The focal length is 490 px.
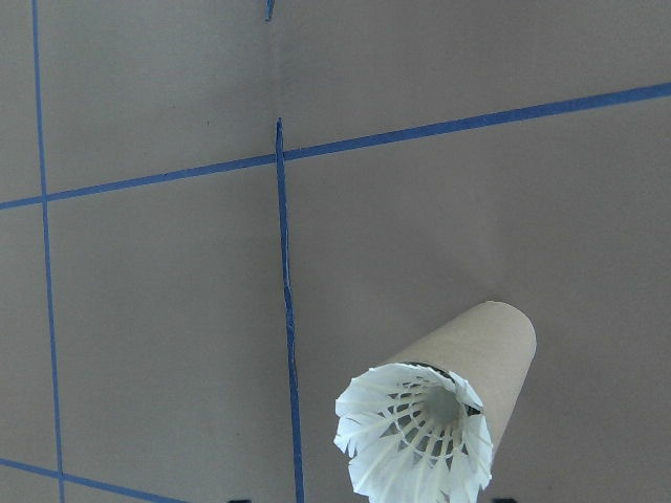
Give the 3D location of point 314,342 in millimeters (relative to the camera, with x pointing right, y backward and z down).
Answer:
(-17, -410, 68)

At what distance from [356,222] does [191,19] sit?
260 mm

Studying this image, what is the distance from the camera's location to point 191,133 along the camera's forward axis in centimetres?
46.7

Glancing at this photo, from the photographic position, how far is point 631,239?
304 millimetres

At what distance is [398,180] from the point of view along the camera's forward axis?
1.219 feet

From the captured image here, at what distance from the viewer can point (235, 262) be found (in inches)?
17.59

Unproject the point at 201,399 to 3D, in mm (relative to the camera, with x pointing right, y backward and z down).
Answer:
(-128, -475, 134)

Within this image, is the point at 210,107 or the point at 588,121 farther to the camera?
the point at 210,107

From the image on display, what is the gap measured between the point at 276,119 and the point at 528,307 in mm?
252

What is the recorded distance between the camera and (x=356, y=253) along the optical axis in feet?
1.277

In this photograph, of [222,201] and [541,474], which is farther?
[222,201]

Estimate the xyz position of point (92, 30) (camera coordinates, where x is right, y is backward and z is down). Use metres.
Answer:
(-0.261, -0.530, -0.248)

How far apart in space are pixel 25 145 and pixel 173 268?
0.271 metres

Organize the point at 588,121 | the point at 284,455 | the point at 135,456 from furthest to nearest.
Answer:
the point at 135,456
the point at 284,455
the point at 588,121

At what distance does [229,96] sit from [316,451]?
31.9 centimetres

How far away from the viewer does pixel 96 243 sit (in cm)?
53.7

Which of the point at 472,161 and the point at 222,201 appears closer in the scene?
the point at 472,161

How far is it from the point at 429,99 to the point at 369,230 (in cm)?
10.6

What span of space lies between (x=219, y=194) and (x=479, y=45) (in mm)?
250

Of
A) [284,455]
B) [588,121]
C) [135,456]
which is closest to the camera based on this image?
[588,121]

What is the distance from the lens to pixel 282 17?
41.6 centimetres

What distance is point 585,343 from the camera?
0.317 meters

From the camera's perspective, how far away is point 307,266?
1.346 ft
